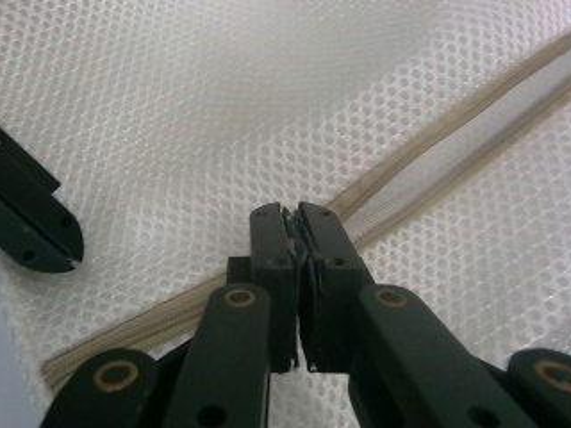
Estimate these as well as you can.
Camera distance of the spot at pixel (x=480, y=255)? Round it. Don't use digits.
Ten centimetres.
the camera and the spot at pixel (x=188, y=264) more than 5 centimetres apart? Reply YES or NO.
YES.
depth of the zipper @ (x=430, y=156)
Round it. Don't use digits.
Eleven centimetres.
